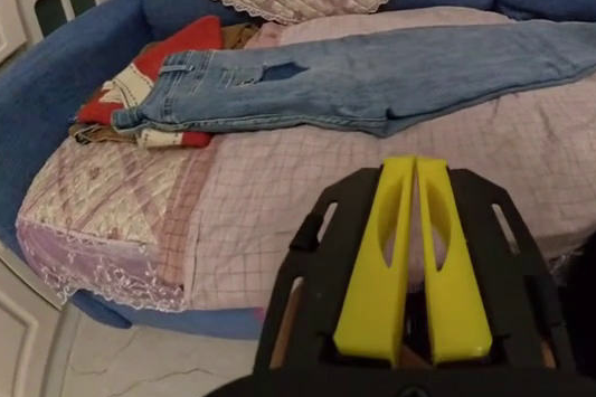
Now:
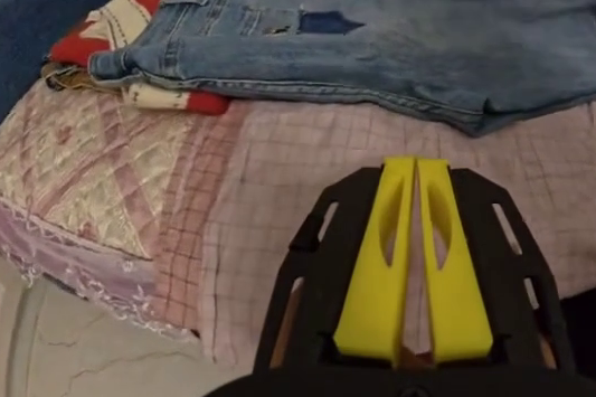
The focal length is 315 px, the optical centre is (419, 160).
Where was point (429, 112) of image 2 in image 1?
[348, 125]
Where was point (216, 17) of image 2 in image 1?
[200, 78]
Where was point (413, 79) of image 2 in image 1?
[337, 103]
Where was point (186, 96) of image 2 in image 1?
[181, 135]
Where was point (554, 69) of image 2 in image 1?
[466, 77]
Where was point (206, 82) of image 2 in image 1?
[193, 123]
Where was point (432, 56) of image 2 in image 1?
[358, 84]
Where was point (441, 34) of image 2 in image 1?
[370, 66]
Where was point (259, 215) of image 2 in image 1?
[227, 203]
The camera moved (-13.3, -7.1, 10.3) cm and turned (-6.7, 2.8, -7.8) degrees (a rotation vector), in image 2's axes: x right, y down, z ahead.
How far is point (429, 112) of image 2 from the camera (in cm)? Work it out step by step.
Match in image 1: (348, 125)
Lens distortion: small
Without the rotation = (348, 125) rotated by (6.7, -2.8, 7.8) degrees = (338, 76)
Shift in x = 338 - 429 = -91 px
Pixels from centre = 338 - 419 = -81 px
Depth = (focal length · move right - pixels from centre · move ahead) / shift = (315 · (-13.3) - (-81) · 10.3) / (-91) = (-4189.5 - (-834.3)) / (-91) = -3355.2 / (-91) = 36.9 cm
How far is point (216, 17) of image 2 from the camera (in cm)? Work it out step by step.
Match in image 1: (200, 78)
Lens distortion: too large to triangulate
Depth ≈ 39.6 cm
